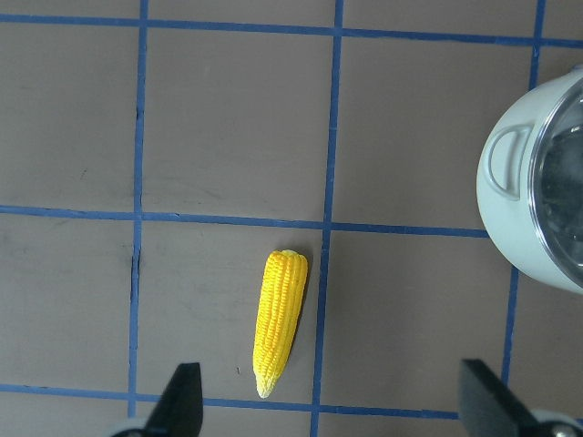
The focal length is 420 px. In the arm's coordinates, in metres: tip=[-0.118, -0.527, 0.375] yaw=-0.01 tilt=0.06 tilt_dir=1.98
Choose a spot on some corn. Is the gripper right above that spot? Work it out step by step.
Corn: at (286, 266)
Spot straight below the gripper: (311, 249)
Error right in the image: about -0.030 m
Error up in the image: about -0.012 m
Image right, in the arm's axes = (cos(yaw), sin(yaw)) = (cos(-0.01), sin(-0.01)) = (1.000, -0.010)
Image up, in the arm's axes = (-sin(yaw), cos(yaw)) = (0.010, 1.000)
Move = error right * image right + error up * image up = -0.030 * (1.000, -0.010) + (-0.012) * (0.010, 1.000) = (-0.030, -0.012) m
Goal = tip + move = (-0.118, -0.527) + (-0.030, -0.012) = (-0.148, -0.539) m
Distance to move = sqrt((-0.030)^2 + (-0.012)^2) = 0.032 m
Lined up (within 0.02 m)? 0.032 >= 0.02, so no
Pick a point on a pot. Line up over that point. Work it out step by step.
Pot: at (529, 187)
Spot straight below the gripper: (311, 249)
Error right in the image: about 0.200 m
Error up in the image: about 0.073 m
Image right, in the arm's axes = (cos(yaw), sin(yaw)) = (cos(-0.01), sin(-0.01)) = (1.000, -0.010)
Image up, in the arm's axes = (-sin(yaw), cos(yaw)) = (0.010, 1.000)
Move = error right * image right + error up * image up = 0.200 * (1.000, -0.010) + 0.073 * (0.010, 1.000) = (0.201, 0.071) m
Goal = tip + move = (-0.118, -0.527) + (0.201, 0.071) = (0.083, -0.456) m
Distance to move = sqrt(0.201^2 + 0.071^2) = 0.213 m
Lined up to begin with (within 0.02 m)? 0.213 >= 0.02, so no
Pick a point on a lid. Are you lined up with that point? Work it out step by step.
Lid: at (556, 182)
Spot straight below the gripper: (311, 249)
Error right in the image: about 0.284 m
Error up in the image: about 0.080 m
Image right, in the arm's axes = (cos(yaw), sin(yaw)) = (cos(-0.01), sin(-0.01)) = (1.000, -0.010)
Image up, in the arm's axes = (-sin(yaw), cos(yaw)) = (0.010, 1.000)
Move = error right * image right + error up * image up = 0.284 * (1.000, -0.010) + 0.080 * (0.010, 1.000) = (0.285, 0.077) m
Goal = tip + move = (-0.118, -0.527) + (0.285, 0.077) = (0.167, -0.450) m
Distance to move = sqrt(0.285^2 + 0.077^2) = 0.295 m
Lined up (within 0.02 m)? 0.295 >= 0.02, so no
